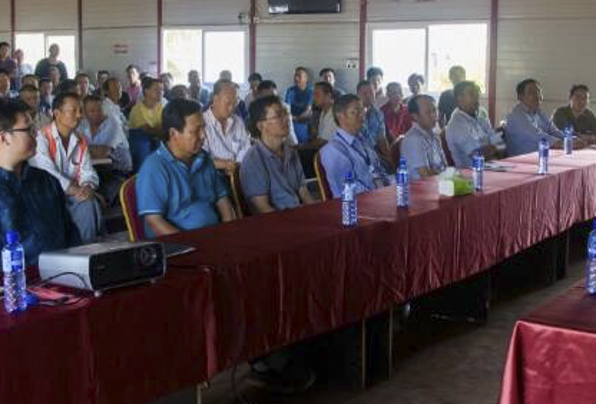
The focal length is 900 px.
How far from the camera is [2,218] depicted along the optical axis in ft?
10.7

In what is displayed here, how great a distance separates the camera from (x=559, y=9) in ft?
34.2

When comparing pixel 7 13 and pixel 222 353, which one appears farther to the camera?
pixel 7 13

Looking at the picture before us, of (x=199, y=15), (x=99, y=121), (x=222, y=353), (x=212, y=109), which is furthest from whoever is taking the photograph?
(x=199, y=15)

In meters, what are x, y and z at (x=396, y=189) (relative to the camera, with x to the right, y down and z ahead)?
(0.54, -0.07, 4.87)

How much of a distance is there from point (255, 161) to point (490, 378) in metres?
1.65

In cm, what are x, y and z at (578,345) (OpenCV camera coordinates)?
(75, 39, 239)

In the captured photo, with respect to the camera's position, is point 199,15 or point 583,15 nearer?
point 583,15

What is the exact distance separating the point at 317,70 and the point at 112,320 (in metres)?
10.2

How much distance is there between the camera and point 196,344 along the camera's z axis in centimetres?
308

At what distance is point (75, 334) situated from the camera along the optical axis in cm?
265

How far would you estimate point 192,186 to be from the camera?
426 cm

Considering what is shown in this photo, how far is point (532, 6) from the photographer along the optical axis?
10.6 meters

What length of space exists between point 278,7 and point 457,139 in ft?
22.2

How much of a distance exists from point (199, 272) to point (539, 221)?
302 centimetres

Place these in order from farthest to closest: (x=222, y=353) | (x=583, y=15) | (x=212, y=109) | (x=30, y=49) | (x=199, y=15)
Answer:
(x=30, y=49) → (x=199, y=15) → (x=583, y=15) → (x=212, y=109) → (x=222, y=353)

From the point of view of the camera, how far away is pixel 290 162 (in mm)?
4938

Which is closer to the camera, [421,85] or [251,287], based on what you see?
[251,287]

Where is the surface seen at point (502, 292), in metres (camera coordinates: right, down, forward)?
(1.32, 0.59, 5.75)

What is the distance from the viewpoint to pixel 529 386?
8.09 feet

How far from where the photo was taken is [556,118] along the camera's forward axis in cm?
855

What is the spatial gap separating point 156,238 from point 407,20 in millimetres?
8398

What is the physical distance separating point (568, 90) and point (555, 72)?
0.28 m
